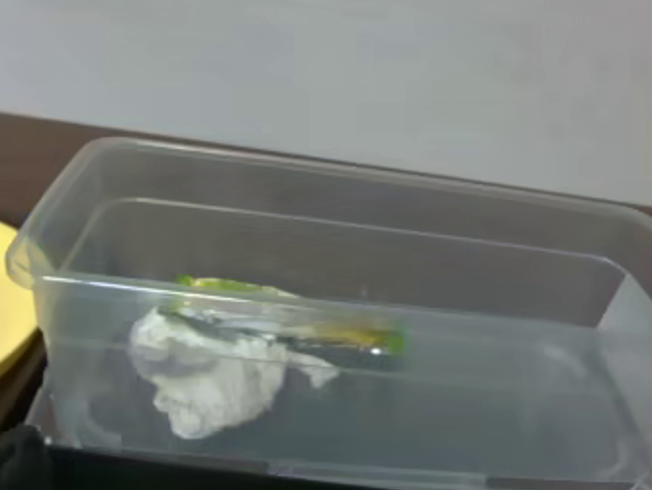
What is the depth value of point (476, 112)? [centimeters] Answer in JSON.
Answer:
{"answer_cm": 60}
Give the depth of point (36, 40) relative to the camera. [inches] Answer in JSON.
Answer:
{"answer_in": 22}
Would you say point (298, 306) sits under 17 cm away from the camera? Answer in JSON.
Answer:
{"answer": false}
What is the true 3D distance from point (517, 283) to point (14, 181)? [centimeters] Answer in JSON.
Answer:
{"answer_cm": 38}
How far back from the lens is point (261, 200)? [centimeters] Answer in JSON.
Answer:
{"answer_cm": 35}
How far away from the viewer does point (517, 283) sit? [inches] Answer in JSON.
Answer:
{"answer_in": 15}
